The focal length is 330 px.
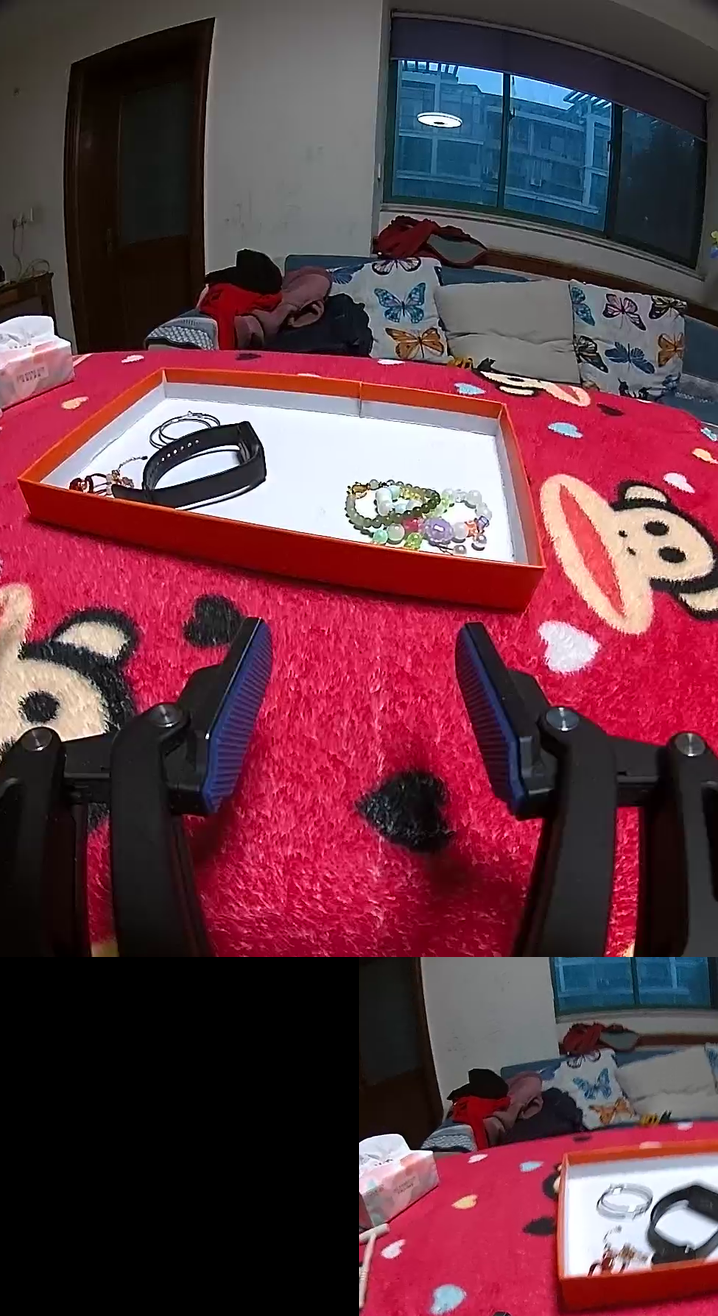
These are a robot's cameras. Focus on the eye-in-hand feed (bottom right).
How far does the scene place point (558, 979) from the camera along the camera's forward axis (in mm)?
2529

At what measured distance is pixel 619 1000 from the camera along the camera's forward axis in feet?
8.429

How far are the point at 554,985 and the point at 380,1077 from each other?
1.494 metres

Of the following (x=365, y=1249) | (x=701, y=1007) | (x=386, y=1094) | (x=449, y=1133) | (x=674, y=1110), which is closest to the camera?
(x=365, y=1249)

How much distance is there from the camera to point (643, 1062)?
1771 millimetres

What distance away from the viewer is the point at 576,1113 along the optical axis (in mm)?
1548

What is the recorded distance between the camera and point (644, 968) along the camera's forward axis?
2.485m

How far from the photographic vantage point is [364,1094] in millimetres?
2315

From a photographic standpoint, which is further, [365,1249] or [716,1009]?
[716,1009]

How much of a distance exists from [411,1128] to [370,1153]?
2030 mm

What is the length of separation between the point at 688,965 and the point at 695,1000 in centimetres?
34.8

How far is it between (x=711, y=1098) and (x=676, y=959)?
1571 mm

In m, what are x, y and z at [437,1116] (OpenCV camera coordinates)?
(-0.670, -0.160, 2.127)

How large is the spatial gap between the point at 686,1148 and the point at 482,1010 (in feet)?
6.228

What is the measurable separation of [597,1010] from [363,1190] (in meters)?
2.484

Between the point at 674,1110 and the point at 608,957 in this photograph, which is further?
the point at 608,957

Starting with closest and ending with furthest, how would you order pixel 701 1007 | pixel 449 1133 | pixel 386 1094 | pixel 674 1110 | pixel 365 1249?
1. pixel 365 1249
2. pixel 449 1133
3. pixel 674 1110
4. pixel 386 1094
5. pixel 701 1007

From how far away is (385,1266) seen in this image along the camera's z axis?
0.933 ft

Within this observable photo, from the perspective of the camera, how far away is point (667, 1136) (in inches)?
18.12

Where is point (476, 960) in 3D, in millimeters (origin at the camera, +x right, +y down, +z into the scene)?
(-448, -1141, 1871)

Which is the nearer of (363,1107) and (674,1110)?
(674,1110)

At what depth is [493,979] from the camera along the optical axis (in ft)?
6.262

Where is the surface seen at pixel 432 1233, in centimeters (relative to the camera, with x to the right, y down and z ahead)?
(-11.5, 9.4, 32.6)
